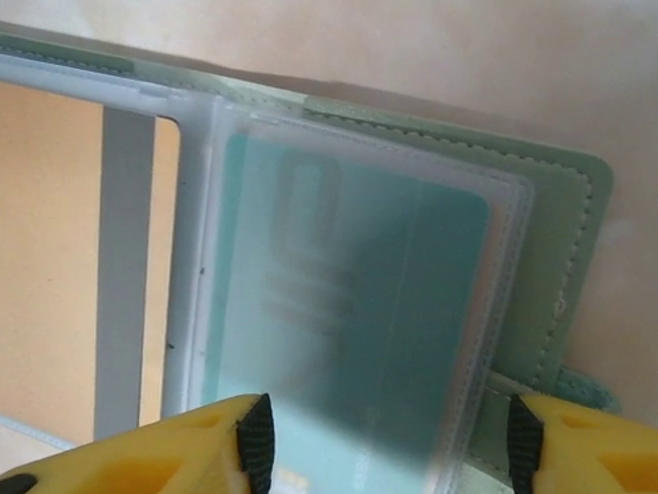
Lining my fingers up with the tan-gold card near 44,244 takes a sideways move of 8 cm to the left.
From the wrist cam's viewpoint, getting the tool on the tan-gold card near 44,244 means going up.
Moving straight along its axis, the tool tip reaches the level of the tan-gold card near 44,244 after 4 cm.
Going by the hand-eye camera, the hand must shift toward the teal-green card near 348,298 up.
The teal-green card near 348,298 appears at a camera distance of 11 cm.
